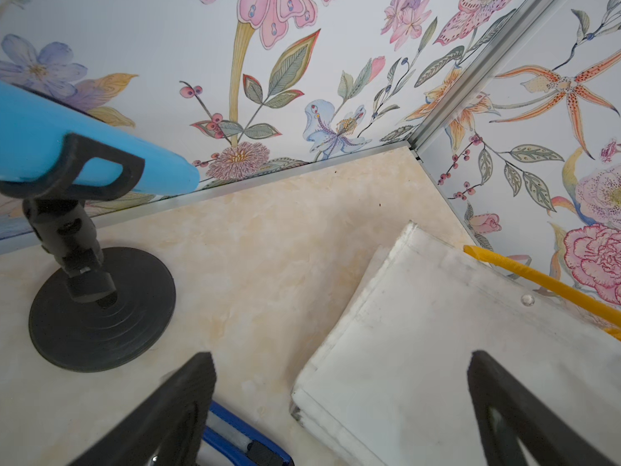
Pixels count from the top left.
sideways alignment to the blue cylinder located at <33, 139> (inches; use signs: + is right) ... -4.6
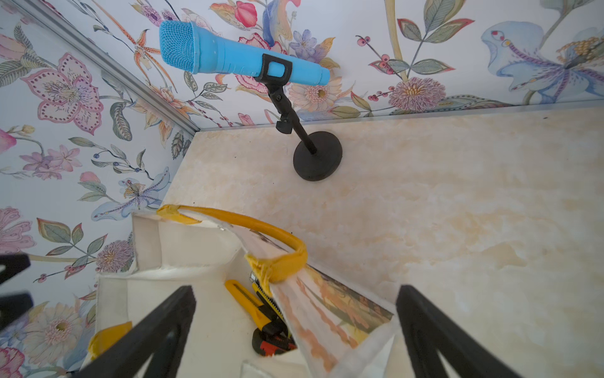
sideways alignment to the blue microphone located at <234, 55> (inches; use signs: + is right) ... -2.9
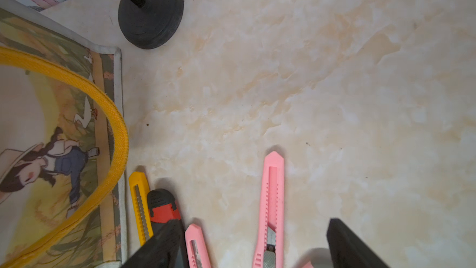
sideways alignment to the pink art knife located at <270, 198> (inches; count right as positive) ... 0.7
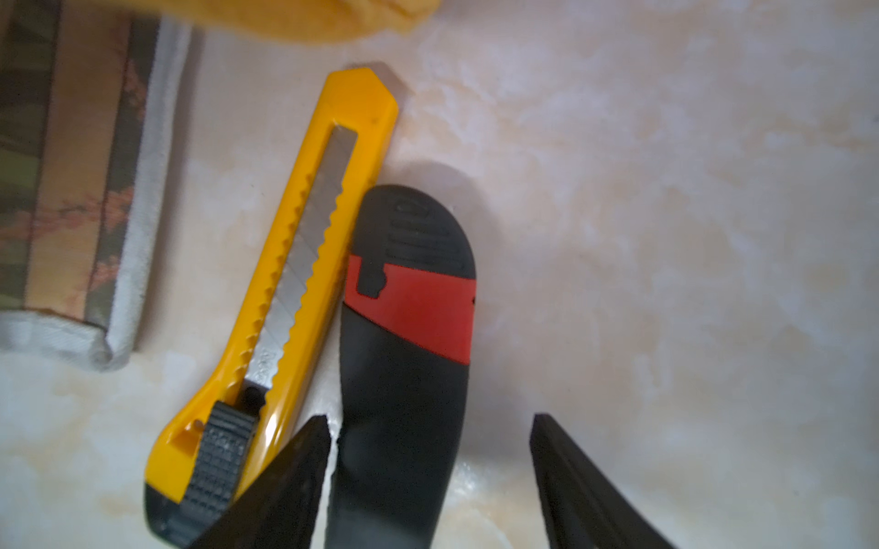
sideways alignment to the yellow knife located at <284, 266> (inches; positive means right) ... -1.8
